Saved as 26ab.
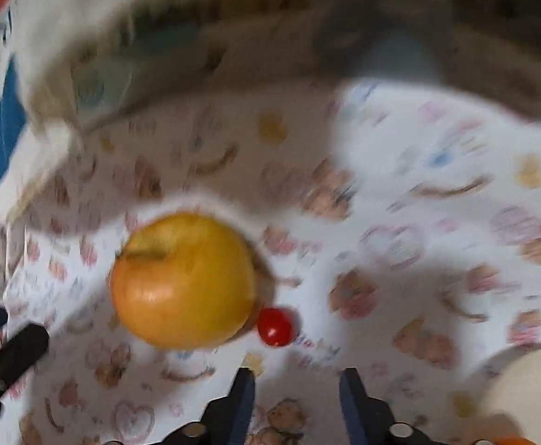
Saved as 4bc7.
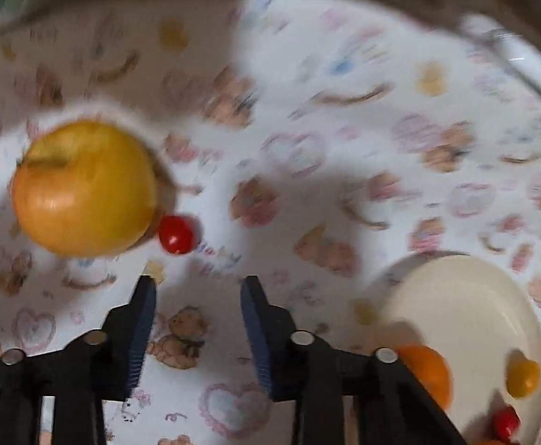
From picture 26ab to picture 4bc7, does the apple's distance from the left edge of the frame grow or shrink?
Shrink
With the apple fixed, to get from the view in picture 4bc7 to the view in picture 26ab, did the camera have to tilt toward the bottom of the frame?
No
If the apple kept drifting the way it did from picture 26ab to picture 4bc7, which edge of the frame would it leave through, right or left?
Left
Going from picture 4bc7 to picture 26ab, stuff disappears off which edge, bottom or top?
Bottom
